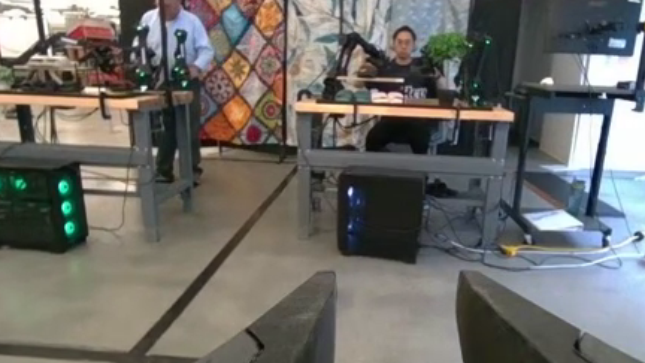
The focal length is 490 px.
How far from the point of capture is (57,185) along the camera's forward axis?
2814mm

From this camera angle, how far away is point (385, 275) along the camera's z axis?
2.578 m

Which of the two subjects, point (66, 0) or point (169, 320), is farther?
point (66, 0)

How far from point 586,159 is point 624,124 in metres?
0.611

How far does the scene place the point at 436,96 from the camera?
9.410 ft

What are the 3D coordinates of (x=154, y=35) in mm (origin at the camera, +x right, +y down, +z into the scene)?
(-1191, -1039, 3601)

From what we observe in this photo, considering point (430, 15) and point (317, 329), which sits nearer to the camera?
point (317, 329)

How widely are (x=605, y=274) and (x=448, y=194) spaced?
3.461 ft

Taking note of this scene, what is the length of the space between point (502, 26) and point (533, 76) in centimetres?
46.8

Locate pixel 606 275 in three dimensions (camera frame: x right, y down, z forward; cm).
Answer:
(157.8, 52.0, 253.8)

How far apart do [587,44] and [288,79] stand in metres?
2.982

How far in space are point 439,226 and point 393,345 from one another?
1.377 meters

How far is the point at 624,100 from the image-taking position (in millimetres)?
2841

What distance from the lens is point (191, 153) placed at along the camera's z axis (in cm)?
365.3

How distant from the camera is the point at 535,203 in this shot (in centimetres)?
348.2

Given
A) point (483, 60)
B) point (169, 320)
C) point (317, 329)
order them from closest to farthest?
1. point (317, 329)
2. point (169, 320)
3. point (483, 60)

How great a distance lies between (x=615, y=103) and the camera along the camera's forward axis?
3124mm

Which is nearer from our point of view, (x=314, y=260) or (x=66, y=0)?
(x=314, y=260)

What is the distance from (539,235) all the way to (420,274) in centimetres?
99.2

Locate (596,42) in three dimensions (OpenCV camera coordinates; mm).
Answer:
(1720, -871, 2957)

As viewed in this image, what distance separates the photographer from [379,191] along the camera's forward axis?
2.740 meters

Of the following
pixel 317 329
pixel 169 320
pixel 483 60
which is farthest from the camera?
pixel 483 60

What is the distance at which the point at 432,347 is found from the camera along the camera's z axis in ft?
6.349
